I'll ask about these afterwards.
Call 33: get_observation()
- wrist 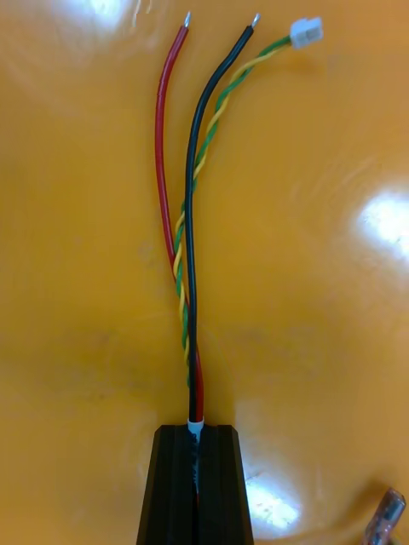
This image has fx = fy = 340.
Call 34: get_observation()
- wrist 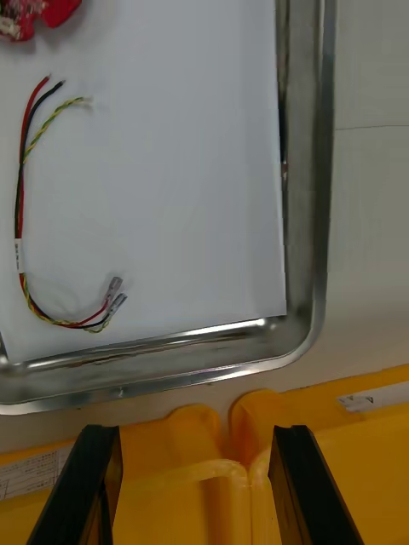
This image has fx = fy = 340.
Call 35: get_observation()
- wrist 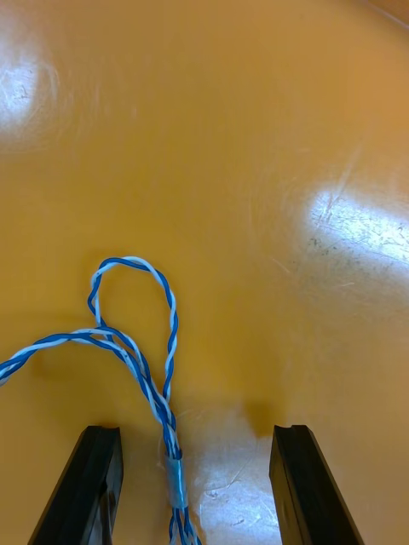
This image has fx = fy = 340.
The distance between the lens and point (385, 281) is 0.099 m.
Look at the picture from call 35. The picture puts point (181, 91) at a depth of 0.083 m.
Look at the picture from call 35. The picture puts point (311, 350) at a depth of 0.102 m.
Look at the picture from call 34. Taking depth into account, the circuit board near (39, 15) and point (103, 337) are 0.200 m apart.
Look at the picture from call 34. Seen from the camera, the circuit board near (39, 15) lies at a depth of 0.176 m.
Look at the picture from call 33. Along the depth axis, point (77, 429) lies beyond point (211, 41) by 0.026 m.
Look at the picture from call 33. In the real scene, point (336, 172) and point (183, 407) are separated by 0.079 m, point to point.
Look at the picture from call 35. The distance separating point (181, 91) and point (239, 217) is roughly 0.035 m.
